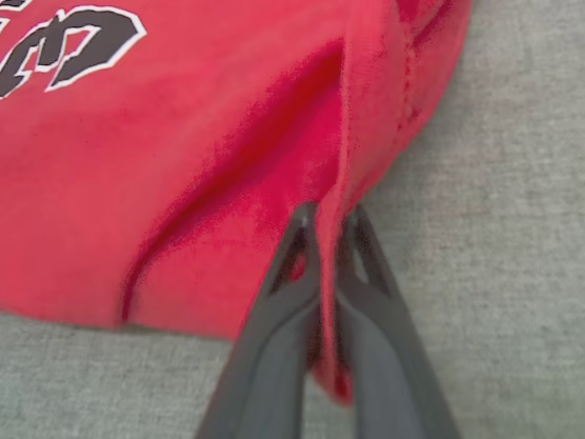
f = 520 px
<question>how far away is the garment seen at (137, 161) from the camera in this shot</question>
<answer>14.6 centimeters</answer>
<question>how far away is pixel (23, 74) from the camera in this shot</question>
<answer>20.0 centimeters</answer>
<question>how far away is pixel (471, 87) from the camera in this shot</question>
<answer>12.5 centimeters</answer>
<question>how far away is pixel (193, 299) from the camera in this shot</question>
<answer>12.0 centimeters</answer>
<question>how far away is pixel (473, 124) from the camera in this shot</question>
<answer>11.9 centimeters</answer>
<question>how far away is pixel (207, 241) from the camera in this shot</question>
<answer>12.5 centimeters</answer>
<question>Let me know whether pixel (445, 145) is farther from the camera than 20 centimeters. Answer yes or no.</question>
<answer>no</answer>
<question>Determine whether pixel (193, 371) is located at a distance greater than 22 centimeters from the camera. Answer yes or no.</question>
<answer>no</answer>
